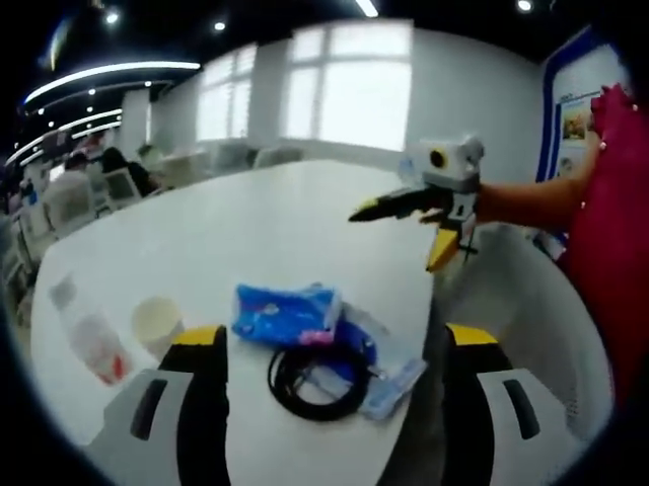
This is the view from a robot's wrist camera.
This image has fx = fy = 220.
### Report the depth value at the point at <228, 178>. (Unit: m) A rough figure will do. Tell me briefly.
Around 1.10 m.

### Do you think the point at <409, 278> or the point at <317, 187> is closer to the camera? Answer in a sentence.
The nearer one is the point at <409, 278>.

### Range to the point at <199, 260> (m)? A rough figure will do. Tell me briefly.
About 0.40 m.

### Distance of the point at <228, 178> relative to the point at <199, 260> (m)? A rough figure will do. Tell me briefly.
Estimated: 0.86 m.

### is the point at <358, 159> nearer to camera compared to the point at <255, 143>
yep

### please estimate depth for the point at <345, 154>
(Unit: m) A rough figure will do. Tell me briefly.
Roughly 2.49 m from the viewpoint.

